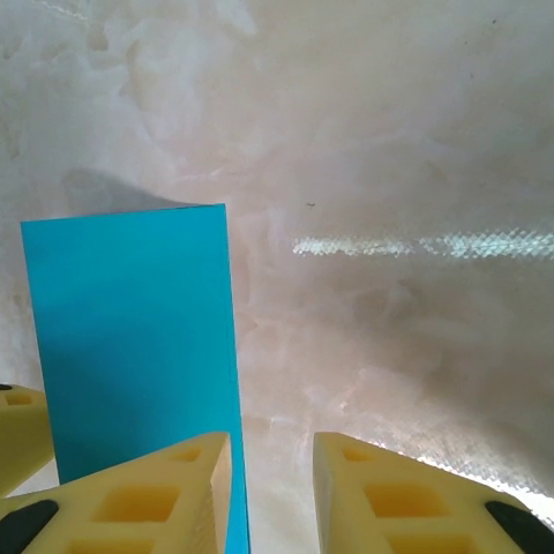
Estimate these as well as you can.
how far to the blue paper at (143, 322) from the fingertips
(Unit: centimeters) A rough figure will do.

7

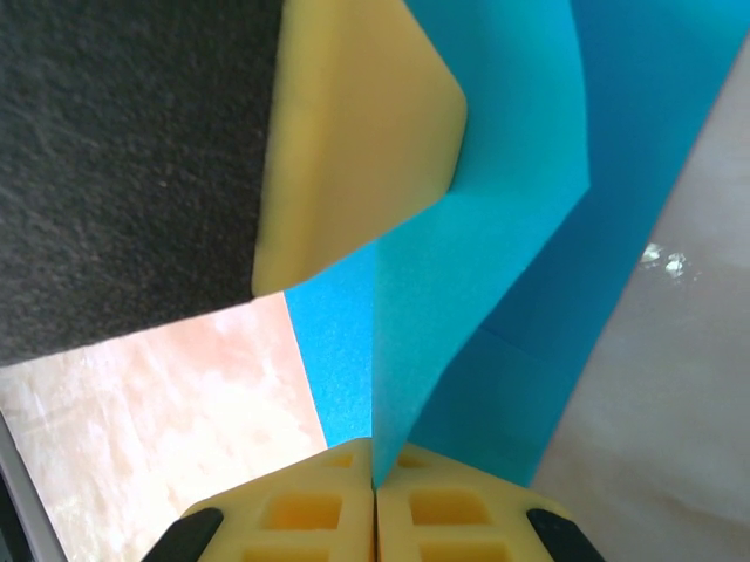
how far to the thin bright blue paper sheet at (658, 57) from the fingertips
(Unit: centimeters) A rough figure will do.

9

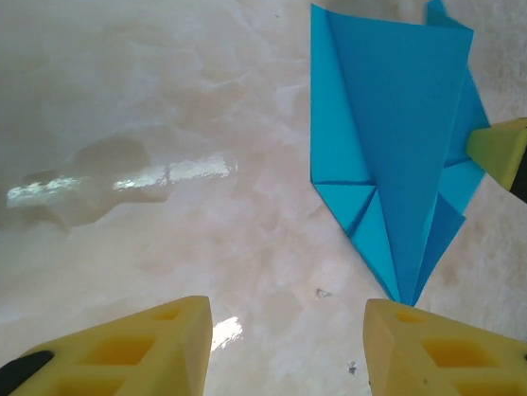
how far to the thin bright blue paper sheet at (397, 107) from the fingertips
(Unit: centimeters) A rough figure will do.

13

